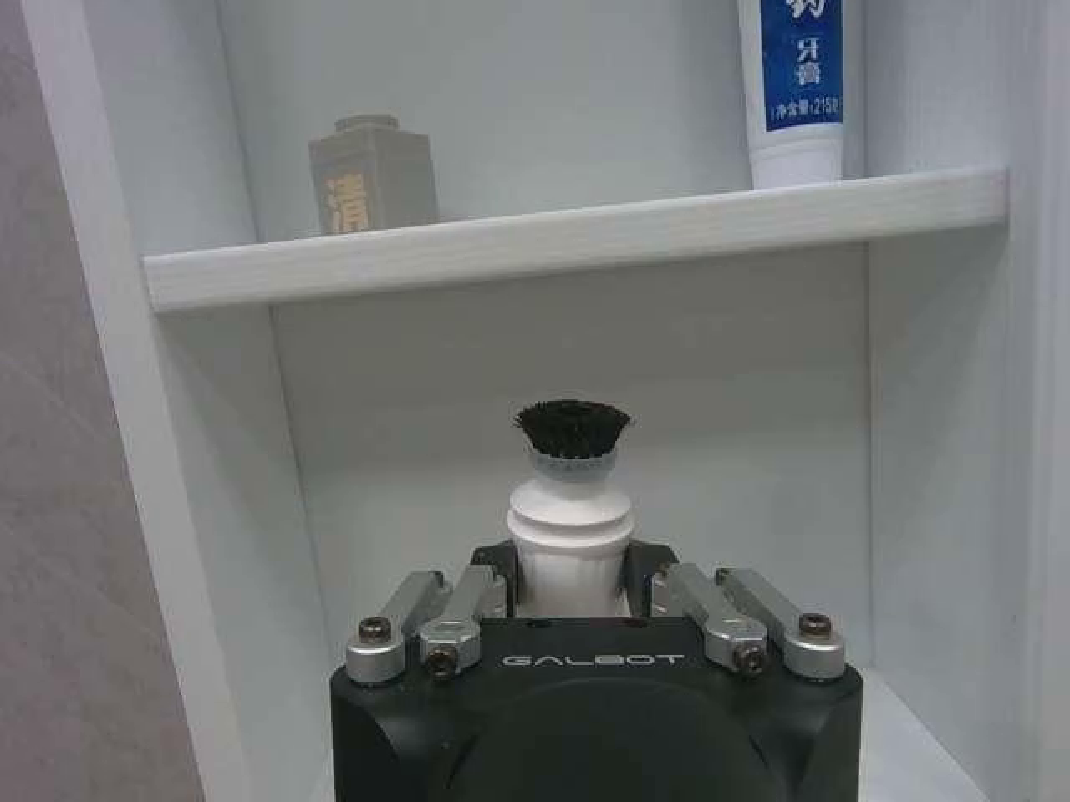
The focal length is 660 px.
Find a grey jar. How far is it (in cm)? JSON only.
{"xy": [371, 172], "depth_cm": 22.6}
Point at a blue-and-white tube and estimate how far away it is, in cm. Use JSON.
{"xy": [798, 86], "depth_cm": 22.7}
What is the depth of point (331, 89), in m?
0.262
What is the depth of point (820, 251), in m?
0.279
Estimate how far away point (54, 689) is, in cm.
32.2
